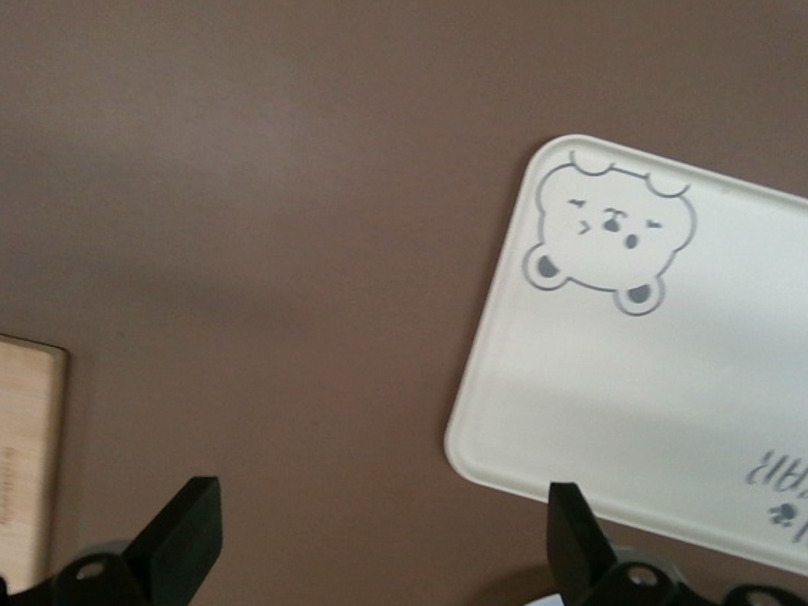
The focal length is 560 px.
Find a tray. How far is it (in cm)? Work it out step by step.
Location: (671, 360)
Edge pixels: (654, 531), (751, 185)
Size in pixels = √((751 - 654)² + (531 - 185)²) = 359 px
Actual size ≈ 27.0 cm
Distance from the camera = focal length × actual size / size in pixels = 560 × 27.0 / 359 = 42.1 cm
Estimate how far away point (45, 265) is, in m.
0.43
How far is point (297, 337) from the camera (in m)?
0.43
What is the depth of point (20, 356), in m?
0.42
